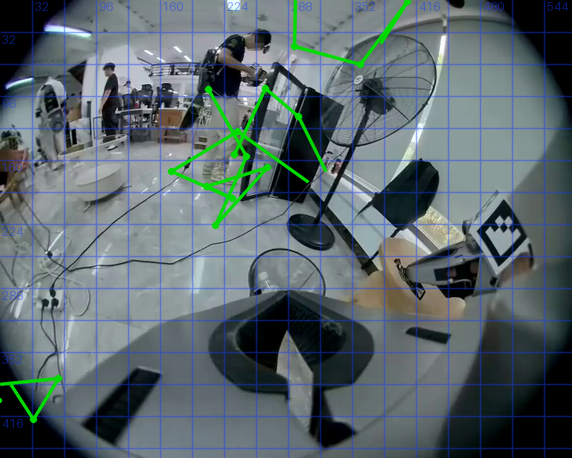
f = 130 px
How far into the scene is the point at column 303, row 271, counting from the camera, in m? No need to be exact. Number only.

0.47

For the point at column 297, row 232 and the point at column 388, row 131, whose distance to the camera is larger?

point at column 297, row 232

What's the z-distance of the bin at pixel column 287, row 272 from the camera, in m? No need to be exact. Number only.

0.51

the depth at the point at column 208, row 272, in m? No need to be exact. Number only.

0.56

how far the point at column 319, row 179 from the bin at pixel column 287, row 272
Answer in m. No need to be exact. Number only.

1.36

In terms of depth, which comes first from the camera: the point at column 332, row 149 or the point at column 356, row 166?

point at column 356, row 166

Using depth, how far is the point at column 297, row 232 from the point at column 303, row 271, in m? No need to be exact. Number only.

0.51

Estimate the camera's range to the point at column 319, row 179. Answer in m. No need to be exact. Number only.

1.56

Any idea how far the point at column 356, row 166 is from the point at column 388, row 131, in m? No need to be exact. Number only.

0.77

